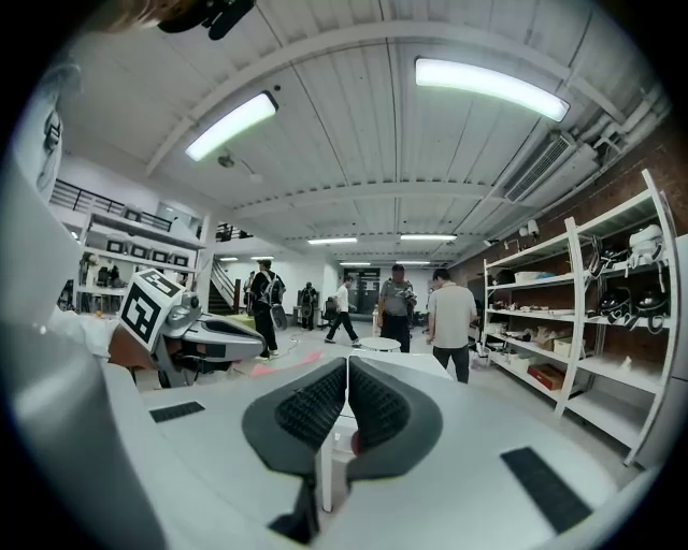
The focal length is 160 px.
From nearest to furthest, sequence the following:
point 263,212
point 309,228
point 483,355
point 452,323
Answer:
point 452,323 < point 483,355 < point 263,212 < point 309,228

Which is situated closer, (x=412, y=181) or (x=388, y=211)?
(x=412, y=181)

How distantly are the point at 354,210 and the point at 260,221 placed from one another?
2753 millimetres

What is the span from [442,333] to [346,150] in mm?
2646

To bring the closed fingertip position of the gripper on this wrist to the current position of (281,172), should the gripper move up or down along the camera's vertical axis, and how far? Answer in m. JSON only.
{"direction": "up", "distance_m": 1.823}

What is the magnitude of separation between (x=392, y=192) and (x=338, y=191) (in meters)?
0.98

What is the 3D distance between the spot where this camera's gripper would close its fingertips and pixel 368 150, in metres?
2.57

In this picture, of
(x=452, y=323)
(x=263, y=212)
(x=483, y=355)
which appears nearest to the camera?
(x=452, y=323)

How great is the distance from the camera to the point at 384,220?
4019 millimetres

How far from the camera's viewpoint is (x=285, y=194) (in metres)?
3.10

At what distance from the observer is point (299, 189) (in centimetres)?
291.4

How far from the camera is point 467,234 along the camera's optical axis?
13.827ft

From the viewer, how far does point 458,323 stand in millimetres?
1549

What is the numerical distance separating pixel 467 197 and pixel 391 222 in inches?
81.07

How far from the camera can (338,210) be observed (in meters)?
3.64

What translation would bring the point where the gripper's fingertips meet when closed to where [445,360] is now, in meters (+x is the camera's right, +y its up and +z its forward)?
(1.198, -0.950, 1.543)

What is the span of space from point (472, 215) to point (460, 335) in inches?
113.89

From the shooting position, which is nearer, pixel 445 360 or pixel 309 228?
pixel 445 360

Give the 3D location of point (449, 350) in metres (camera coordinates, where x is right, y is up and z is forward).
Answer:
(1.201, -0.858, 1.607)

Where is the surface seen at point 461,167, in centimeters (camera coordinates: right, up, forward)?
(174.5, 164.7, 188.3)

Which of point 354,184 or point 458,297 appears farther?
point 354,184

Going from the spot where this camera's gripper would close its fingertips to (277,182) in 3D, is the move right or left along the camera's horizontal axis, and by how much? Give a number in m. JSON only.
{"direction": "left", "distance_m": 1.243}

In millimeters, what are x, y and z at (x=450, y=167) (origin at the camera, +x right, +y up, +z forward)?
(1585, 1650, 1943)

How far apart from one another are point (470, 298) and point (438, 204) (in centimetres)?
232.4

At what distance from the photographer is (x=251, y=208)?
11.153ft

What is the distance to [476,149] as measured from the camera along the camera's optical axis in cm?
150.0

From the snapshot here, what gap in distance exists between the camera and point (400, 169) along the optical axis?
220.2 cm
